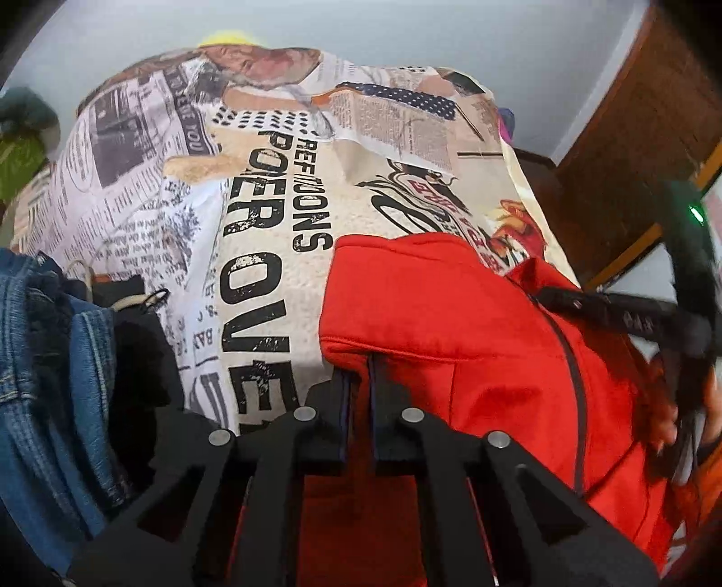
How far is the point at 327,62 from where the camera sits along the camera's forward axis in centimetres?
31.2

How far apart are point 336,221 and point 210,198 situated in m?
0.097

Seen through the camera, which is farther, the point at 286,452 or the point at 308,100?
the point at 308,100

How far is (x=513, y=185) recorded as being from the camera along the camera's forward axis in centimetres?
40.0

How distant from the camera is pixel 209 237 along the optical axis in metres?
0.159

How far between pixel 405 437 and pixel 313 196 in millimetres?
155

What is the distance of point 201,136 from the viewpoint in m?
0.214

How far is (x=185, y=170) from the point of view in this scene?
0.184 m

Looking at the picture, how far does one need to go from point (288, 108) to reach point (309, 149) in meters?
0.082

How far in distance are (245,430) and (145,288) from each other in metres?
0.134

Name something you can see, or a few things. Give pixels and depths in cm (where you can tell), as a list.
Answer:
- dark garment (140, 343): 13.6 cm
- red zip-up jacket (451, 316): 12.8 cm
- newspaper-print bedspread (271, 203): 16.6 cm
- wooden door (632, 136)

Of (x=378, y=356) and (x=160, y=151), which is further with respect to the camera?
(x=160, y=151)

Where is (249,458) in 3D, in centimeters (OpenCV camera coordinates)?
(-3.1, 4.6, 6.1)

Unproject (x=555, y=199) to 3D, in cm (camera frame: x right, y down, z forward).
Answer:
(118.5, -56.1, 133.2)

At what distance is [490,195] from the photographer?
1.177 feet

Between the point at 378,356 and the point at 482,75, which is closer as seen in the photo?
the point at 378,356

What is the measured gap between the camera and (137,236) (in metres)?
0.169

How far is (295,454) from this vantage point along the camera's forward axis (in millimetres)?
62
